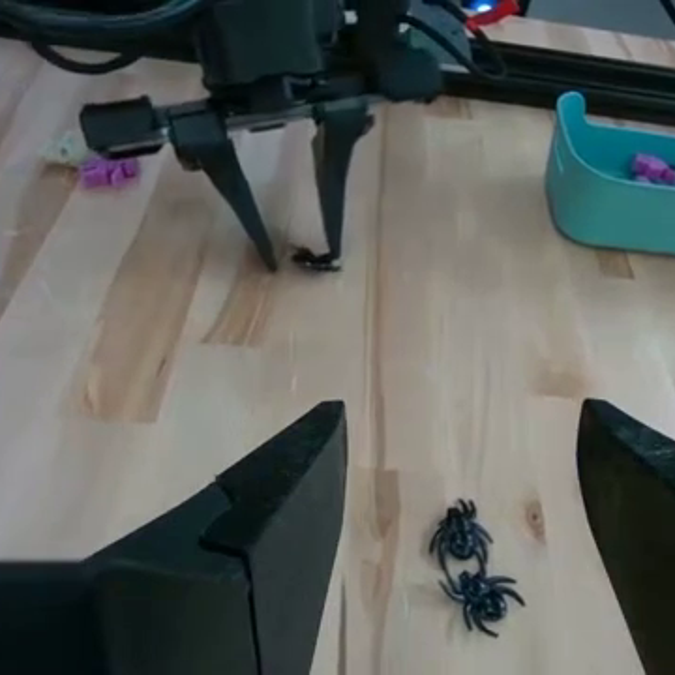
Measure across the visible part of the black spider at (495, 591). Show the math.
True span ≈ 2.5 cm
Edges: (463, 612), (514, 579)
Span in the image = √((514 - 463)² + (612 - 579)²) = 61 px
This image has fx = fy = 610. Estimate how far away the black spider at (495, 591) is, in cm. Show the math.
Distance from the camera = focal length · true span / span in the image = 610 · 2.5 / 61 = 25.0 cm
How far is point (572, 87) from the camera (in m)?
0.512
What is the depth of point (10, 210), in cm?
34.3
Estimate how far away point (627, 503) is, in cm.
8.7
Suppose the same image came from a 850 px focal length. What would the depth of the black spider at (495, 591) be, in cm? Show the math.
Distance from the camera = focal length · true span / span in the image = 850 · 2.5 / 61 = 34.8 cm
